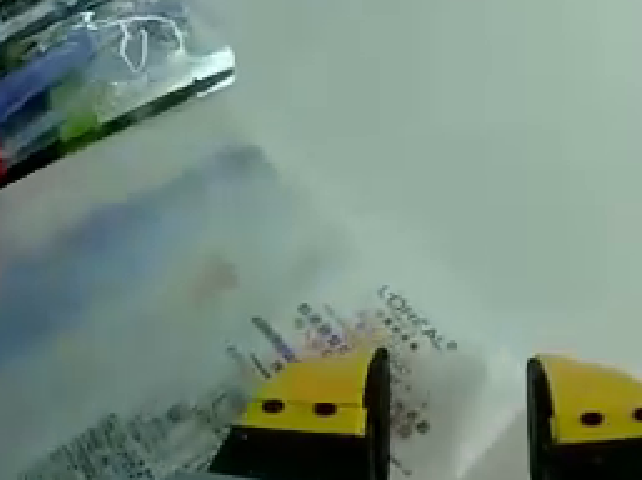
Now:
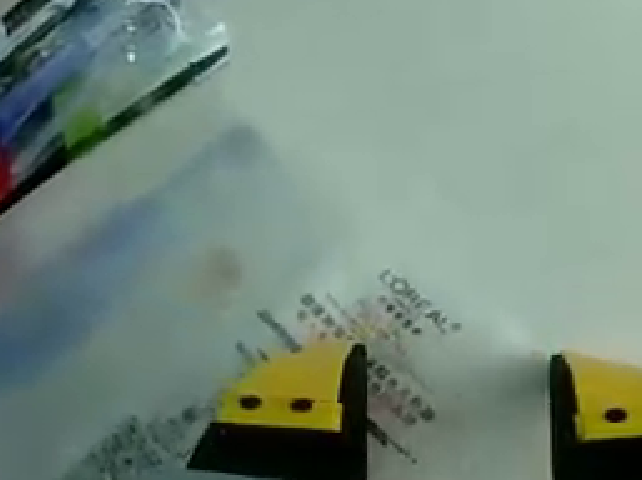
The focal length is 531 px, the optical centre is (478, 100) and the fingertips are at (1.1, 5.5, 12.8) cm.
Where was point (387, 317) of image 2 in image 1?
[385, 331]
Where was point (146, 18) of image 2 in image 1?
[150, 30]
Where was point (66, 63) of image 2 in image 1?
[66, 59]
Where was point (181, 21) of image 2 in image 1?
[185, 38]
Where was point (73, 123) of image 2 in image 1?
[70, 119]
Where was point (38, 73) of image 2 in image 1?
[35, 64]
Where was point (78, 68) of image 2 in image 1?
[78, 66]
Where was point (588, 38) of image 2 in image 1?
[568, 99]
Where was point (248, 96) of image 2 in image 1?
[250, 116]
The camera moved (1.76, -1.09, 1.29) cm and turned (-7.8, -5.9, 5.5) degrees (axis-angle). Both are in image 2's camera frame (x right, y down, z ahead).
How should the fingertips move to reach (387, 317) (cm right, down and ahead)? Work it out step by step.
Same point in image 1: (385, 331)
Lens distortion: noticeable, but triangulation still works here
Corrected for the turn = (385, 331) rotated by (7.8, 5.9, -5.5) degrees = (461, 252)
Parallax in x = 461 − 387 = 74 px
Pixels from centre = 461 − 478 = -17 px
Depth = (focal length × move right − pixels from centre × move ahead) / parallax = (531 × 1.76 − (-17) × 1.29) / 74 = (934.56 − (-21.93)) / 74 = 956.49 / 74 = 12.9 cm
Right of the camera ≈ -2.4 cm
Down from the camera ≈ 5.7 cm
From the fingertips = (right, down, depth) − fingertips = (-2.4, 5.7, 12.9) − (1.1, 5.5, 12.8) = (-3.5, 0.2, 0.1) cm
Would closing now pinch that exact spot? maybe
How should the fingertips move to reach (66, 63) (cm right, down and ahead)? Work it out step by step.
Same point in image 1: (66, 59)
Lens distortion: too large to triangulate
Depth ≈ 17.2 cm
Right of the camera ≈ -17.2 cm
Down from the camera ≈ -1.5 cm
From the fingertips = (right, down, depth) − fingertips = (-17.2, -1.5, 17.2) − (1.1, 5.5, 12.8) = (-18.3, -7.0, 4.4) cm
Would closing now pinch that exact spot? no
